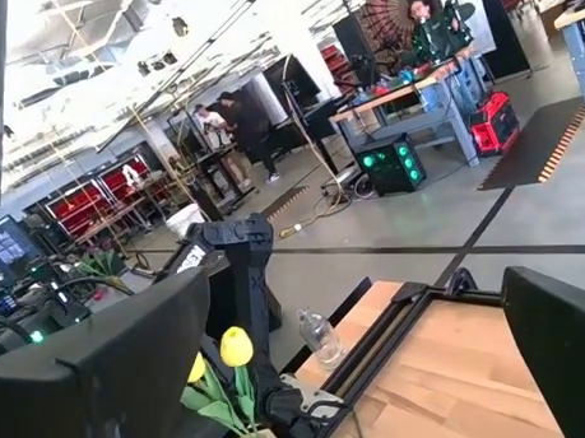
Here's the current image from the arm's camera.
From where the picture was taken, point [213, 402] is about 60.3 cm away.
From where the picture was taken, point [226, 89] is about 548.7 cm away.
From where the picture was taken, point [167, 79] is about 523.3 cm away.
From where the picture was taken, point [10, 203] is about 492.9 cm away.
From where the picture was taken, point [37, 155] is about 496.9 cm away.
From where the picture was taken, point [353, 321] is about 91.4 cm away.
